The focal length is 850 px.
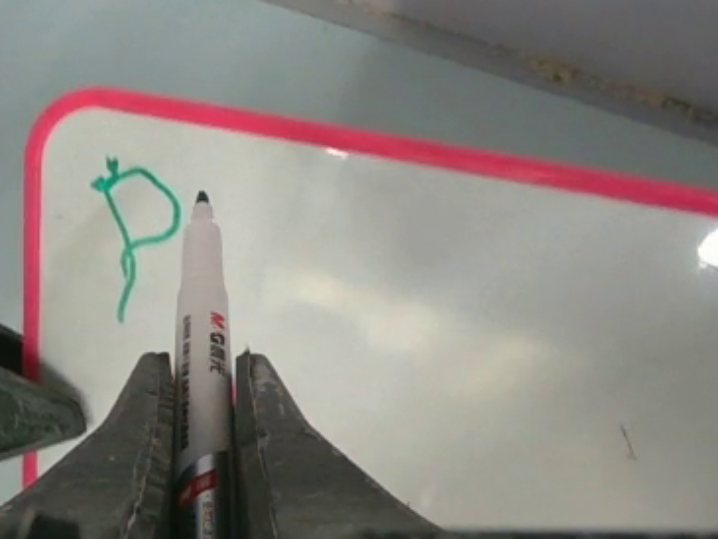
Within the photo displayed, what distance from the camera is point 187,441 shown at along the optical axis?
100 mm

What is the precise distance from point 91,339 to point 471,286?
118 millimetres

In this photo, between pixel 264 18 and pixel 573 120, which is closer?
pixel 573 120

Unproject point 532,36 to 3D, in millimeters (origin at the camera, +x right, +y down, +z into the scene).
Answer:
(102, -141, 538)

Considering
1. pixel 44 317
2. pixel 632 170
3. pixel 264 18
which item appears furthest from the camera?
pixel 264 18

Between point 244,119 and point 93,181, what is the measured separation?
0.05 m

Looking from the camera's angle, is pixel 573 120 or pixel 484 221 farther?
pixel 573 120

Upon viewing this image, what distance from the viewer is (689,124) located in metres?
0.53

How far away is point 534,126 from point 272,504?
461mm

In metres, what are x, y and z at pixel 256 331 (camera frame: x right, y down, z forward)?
(-0.031, 0.018, 0.252)

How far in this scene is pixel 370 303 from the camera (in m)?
0.24

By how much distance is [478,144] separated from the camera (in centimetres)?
51.1

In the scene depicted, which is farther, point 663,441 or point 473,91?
point 473,91

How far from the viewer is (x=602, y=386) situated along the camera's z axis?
0.764 feet

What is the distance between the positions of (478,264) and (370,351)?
0.04 m

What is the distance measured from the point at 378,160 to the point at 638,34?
1.065 ft

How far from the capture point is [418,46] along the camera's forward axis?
553 mm

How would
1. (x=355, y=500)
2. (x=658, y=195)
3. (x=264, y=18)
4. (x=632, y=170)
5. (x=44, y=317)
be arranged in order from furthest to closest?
(x=264, y=18), (x=632, y=170), (x=44, y=317), (x=658, y=195), (x=355, y=500)

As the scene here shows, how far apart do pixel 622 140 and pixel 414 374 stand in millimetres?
315

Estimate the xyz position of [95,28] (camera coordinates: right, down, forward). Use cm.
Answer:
(-18.1, -16.6, 55.9)

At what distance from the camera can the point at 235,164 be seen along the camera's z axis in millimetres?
239

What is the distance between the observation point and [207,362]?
0.13 meters

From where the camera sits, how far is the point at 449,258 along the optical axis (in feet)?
0.78
